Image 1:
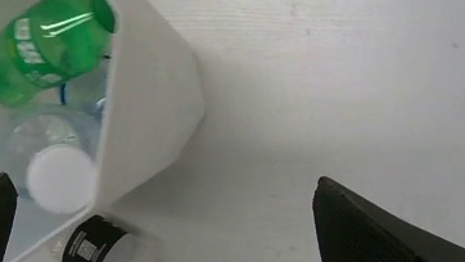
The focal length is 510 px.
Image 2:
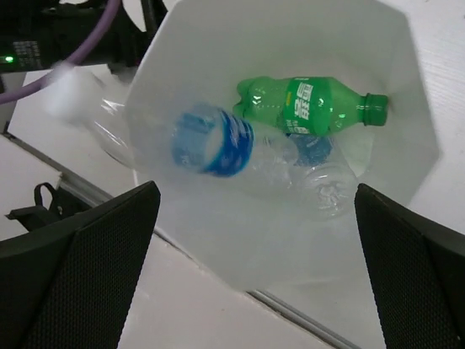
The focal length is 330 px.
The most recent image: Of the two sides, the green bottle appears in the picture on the right.
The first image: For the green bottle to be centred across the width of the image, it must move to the right.
